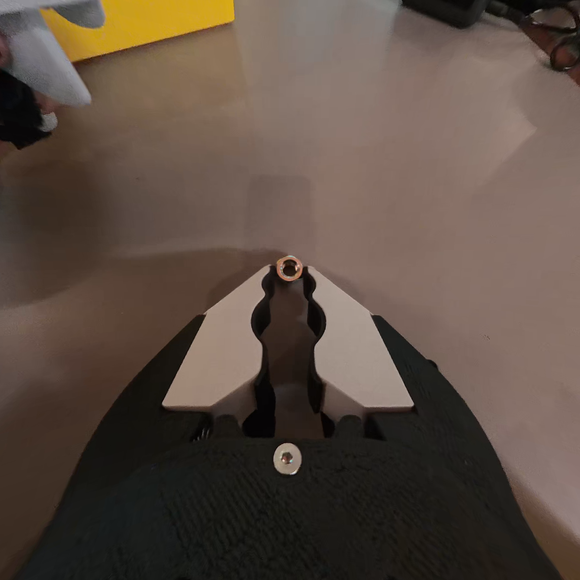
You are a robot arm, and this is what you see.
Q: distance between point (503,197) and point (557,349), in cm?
~10.6 cm

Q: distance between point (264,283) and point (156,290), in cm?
~7.8 cm

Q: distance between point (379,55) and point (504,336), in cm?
~24.6 cm

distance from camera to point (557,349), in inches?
Approximately 5.7 in.

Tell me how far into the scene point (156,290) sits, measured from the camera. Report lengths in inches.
Its depth is about 6.0 in.

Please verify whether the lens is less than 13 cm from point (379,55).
No.

